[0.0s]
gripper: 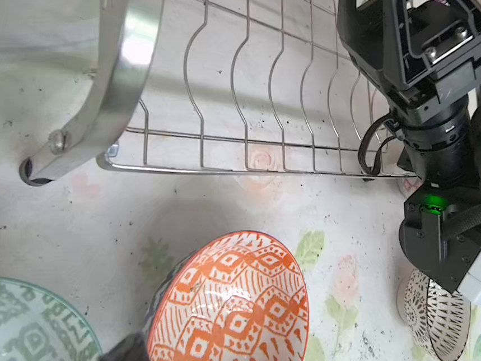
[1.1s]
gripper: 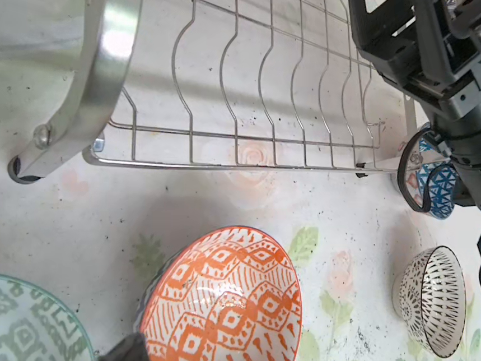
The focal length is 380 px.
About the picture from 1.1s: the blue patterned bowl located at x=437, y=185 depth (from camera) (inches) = 16.3
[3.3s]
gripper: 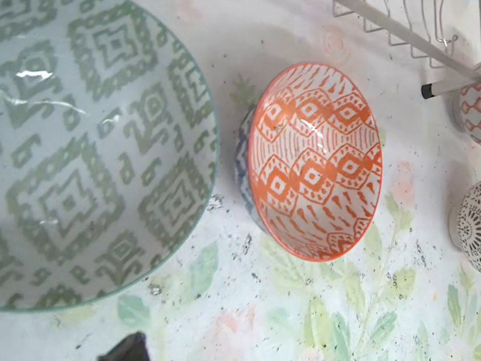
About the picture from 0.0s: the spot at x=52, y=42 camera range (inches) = 10.0
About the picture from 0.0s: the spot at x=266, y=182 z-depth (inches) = 13.4
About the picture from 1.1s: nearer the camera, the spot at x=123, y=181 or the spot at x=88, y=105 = spot at x=88, y=105
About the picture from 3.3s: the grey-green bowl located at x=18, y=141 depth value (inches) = 7.8
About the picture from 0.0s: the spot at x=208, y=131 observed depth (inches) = 12.2
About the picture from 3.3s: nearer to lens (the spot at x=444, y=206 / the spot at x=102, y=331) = spot at x=102, y=331
